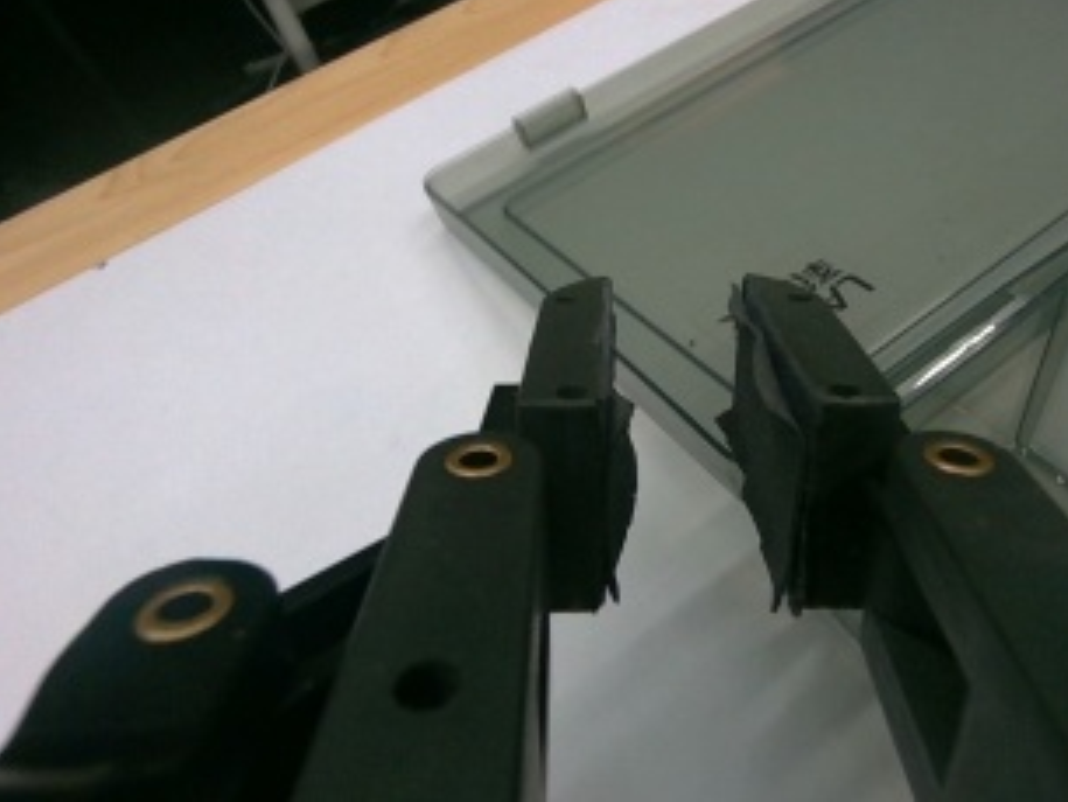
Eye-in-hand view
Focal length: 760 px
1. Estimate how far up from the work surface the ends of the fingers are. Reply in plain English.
The tips are 3.0 centimetres up.
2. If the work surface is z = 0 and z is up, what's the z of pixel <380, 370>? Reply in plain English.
Its height is 0.0 centimetres.
